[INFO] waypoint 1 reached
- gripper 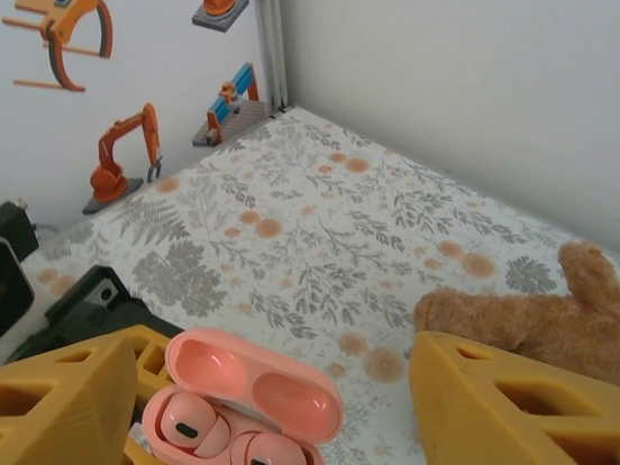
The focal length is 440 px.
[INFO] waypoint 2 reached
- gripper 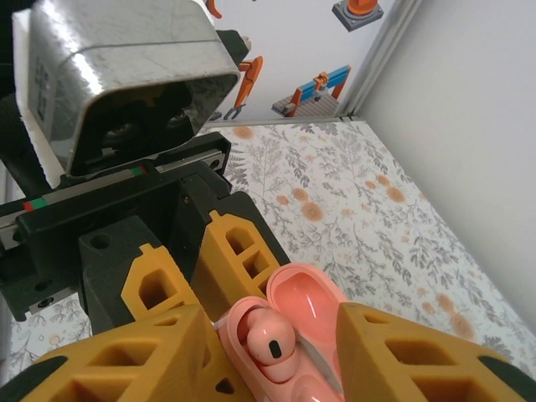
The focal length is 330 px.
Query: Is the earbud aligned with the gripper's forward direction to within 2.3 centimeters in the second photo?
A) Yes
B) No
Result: A) Yes
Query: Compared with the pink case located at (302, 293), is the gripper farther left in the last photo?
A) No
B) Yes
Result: B) Yes
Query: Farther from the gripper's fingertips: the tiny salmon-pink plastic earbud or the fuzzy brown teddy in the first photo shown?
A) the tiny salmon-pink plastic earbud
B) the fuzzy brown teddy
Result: B) the fuzzy brown teddy
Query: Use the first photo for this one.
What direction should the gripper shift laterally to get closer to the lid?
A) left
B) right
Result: A) left
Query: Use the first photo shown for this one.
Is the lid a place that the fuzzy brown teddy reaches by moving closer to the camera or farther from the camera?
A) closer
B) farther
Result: A) closer
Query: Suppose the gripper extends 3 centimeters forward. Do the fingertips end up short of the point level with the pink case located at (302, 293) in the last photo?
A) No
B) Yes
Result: A) No
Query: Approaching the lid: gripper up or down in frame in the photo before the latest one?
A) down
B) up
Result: A) down
